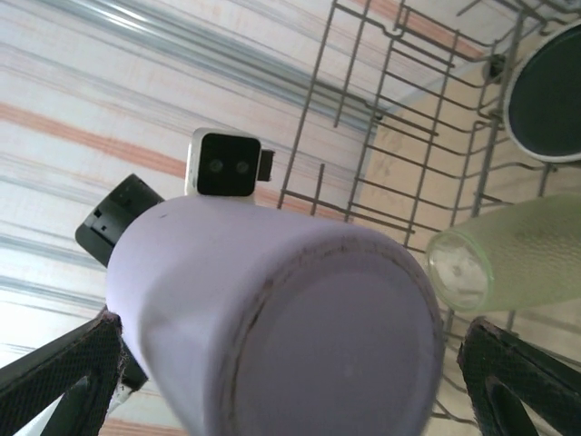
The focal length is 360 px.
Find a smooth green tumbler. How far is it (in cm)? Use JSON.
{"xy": [513, 258], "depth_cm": 22.0}
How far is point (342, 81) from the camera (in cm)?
74.5
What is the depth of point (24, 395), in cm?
6.2
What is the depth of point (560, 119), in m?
0.205
